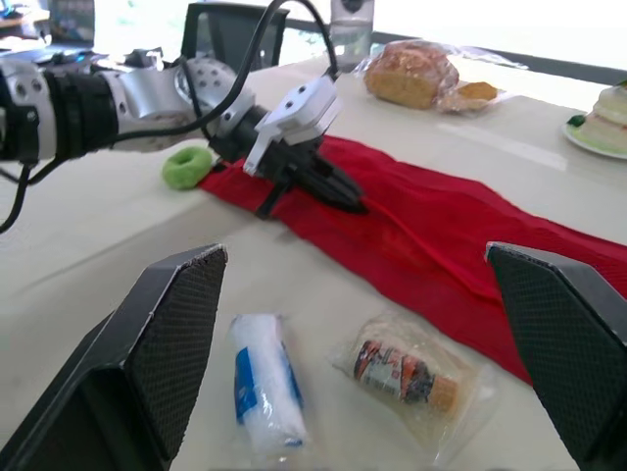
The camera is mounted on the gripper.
Query: What's the depth to point (372, 340) in centimetres?
Result: 24.7
Query: From the camera's point of view, which is nearer: point (357, 236) or point (404, 363)?
Result: point (404, 363)
Query: Estimate the extra distance from the camera to point (447, 75) compared with point (165, 126). Give it in centimetres.
Result: 24.8
Query: From the camera, how far is point (190, 287) in centimetres?
Result: 7.8
Query: Point (246, 403) is how far from the camera in centimetres?
Result: 21.5
Query: From point (372, 340), how far is point (357, 236) in centimetres?
Result: 11.6
